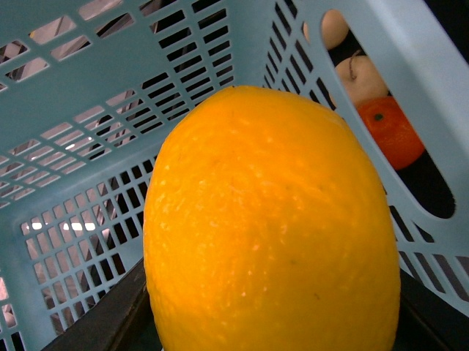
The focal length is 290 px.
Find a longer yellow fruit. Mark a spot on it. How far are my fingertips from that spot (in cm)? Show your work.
Where the fingertips would meet: at (257, 244), depth ≈ 10.0 cm
Longer yellow fruit: at (271, 252), depth ≈ 5.6 cm
Ahead = object depth − fingertip depth = 5.6 − 10.0 = -4.4 cm
Right of the fingertips ≈ -0.1 cm
Down from the fingertips ≈ -0.8 cm
Total distance = √(ahead² + right² + down²) = √((-4.4)² + (-0.1)² + (-0.8)²) = 4.5 cm
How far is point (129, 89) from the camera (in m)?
0.226
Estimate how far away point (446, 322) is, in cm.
6.4
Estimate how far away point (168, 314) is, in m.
0.062
